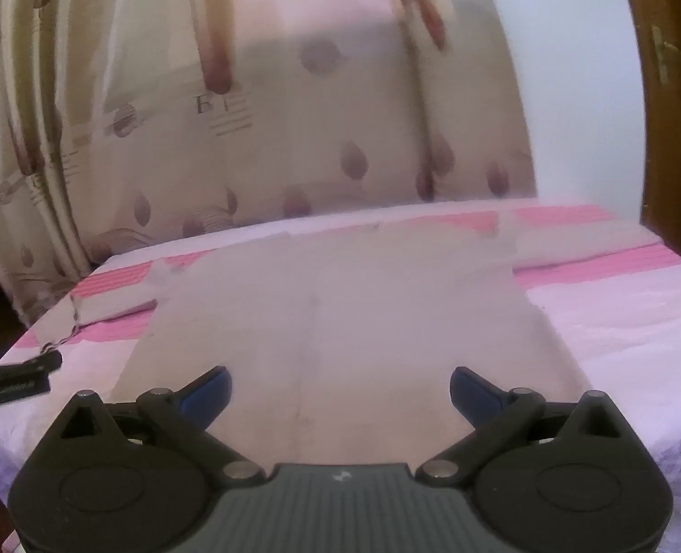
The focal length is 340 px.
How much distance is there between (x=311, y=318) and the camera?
35.5 cm

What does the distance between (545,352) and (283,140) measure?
0.588 m

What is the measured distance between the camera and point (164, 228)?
0.728 m

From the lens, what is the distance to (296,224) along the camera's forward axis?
674mm

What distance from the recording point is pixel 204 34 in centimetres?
46.8

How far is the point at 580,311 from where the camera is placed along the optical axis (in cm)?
29.9

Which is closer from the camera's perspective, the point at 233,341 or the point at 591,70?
the point at 233,341

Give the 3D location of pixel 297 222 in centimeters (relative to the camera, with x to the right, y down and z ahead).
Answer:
(-8.7, -10.9, 67.9)

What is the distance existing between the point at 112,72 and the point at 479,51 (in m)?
0.782

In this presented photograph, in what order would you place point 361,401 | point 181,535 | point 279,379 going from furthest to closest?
point 279,379 → point 361,401 → point 181,535

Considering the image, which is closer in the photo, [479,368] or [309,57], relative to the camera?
[479,368]

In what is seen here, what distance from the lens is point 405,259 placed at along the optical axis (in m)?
0.437

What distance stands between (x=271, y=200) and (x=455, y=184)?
381 millimetres

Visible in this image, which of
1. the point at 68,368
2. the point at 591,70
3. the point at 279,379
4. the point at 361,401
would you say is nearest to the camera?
the point at 361,401

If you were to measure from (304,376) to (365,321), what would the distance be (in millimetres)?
90

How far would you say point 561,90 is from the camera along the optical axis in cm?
55.1

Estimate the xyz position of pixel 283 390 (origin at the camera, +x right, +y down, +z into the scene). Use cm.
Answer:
(-4.7, 9.3, 26.6)

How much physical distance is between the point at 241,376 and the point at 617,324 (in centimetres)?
38.3

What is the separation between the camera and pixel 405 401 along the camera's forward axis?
23.6 cm

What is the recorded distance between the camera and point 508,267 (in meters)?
0.386

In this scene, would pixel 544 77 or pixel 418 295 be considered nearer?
pixel 418 295

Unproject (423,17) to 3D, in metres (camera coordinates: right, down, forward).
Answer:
(0.144, -0.467, 0.465)

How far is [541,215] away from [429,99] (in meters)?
0.301
